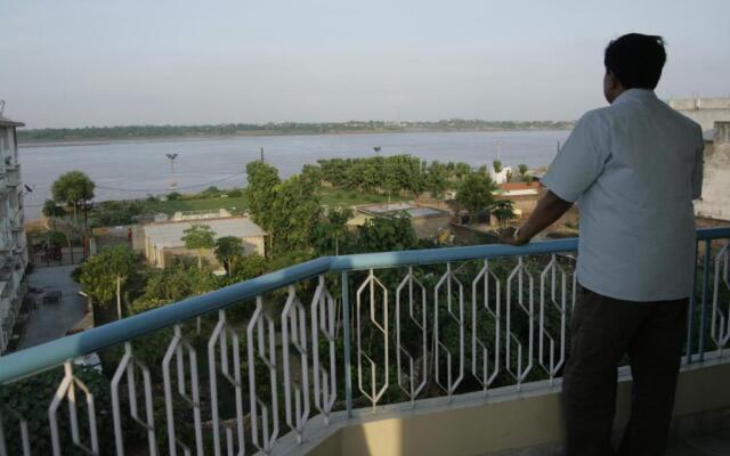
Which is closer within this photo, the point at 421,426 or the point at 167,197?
the point at 421,426

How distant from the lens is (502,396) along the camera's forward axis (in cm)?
239

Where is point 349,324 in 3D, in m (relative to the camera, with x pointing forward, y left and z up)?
(2.28, 0.05, -0.34)

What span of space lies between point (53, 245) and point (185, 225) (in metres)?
7.77

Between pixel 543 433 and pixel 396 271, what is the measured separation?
75.4 inches

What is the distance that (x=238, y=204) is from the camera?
49219 mm

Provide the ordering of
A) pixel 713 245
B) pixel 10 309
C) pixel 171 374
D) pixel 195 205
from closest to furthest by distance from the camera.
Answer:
1. pixel 171 374
2. pixel 713 245
3. pixel 10 309
4. pixel 195 205

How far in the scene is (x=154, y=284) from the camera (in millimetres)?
18250

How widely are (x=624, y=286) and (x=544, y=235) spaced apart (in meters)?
25.6

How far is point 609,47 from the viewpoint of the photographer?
183cm

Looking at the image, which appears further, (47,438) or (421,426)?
(47,438)

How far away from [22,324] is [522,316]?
16410 mm

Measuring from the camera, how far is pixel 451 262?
2.33m

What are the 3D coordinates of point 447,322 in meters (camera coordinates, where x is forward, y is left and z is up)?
(6.38, -0.82, -0.93)

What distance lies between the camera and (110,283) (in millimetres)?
18750

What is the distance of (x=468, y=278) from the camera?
769cm

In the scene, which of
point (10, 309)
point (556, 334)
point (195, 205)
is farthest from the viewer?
point (195, 205)

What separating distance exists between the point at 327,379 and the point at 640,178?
1.18 meters

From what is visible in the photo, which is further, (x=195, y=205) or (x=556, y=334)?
(x=195, y=205)

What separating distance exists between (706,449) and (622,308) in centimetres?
107

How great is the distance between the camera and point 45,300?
2141 centimetres

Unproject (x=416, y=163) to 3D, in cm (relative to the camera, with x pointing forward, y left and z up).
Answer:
(4931, -397, 493)

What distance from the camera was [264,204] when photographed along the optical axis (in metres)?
25.4
